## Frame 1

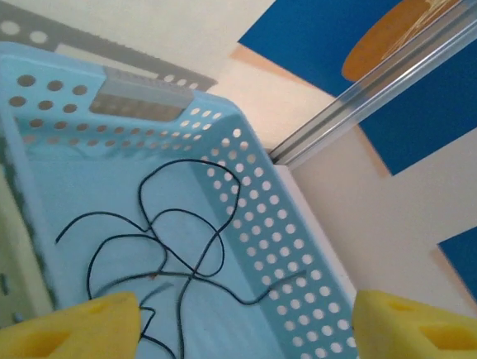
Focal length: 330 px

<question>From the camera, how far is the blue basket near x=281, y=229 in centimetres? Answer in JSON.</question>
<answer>{"value_cm": 29.2}</answer>
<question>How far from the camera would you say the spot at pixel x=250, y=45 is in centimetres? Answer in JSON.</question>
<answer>{"value_cm": 30.0}</answer>
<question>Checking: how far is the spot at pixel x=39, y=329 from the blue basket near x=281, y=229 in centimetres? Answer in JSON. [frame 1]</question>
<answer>{"value_cm": 23.5}</answer>
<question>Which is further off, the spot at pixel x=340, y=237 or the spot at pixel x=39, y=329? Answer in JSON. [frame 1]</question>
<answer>{"value": "spot at pixel x=340, y=237"}</answer>
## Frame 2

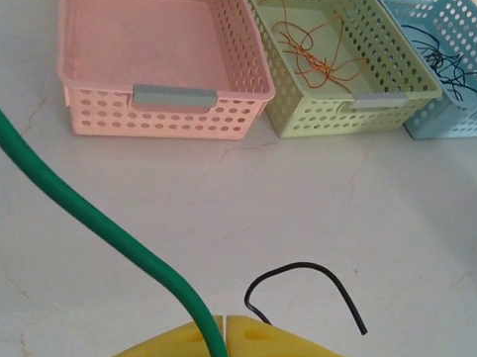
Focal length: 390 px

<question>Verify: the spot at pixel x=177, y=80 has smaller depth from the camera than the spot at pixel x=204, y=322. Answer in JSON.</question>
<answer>{"value": false}</answer>
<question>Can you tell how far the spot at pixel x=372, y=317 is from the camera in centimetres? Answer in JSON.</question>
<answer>{"value_cm": 38.5}</answer>
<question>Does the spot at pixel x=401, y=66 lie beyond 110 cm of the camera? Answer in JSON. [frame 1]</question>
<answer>{"value": false}</answer>
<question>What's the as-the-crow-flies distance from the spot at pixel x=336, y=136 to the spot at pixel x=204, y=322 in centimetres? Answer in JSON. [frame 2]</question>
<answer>{"value_cm": 47.7}</answer>
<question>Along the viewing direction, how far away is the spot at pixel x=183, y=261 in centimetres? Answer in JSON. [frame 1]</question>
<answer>{"value_cm": 26.4}</answer>
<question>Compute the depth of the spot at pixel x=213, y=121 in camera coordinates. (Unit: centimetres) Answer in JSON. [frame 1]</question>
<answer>{"value_cm": 31.3}</answer>
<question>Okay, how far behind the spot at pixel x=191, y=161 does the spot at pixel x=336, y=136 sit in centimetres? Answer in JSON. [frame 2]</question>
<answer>{"value_cm": 9.3}</answer>
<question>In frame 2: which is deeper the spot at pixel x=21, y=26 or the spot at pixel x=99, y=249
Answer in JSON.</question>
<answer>{"value": "spot at pixel x=21, y=26"}</answer>
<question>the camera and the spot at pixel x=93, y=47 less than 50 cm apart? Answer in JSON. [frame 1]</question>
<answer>{"value": true}</answer>
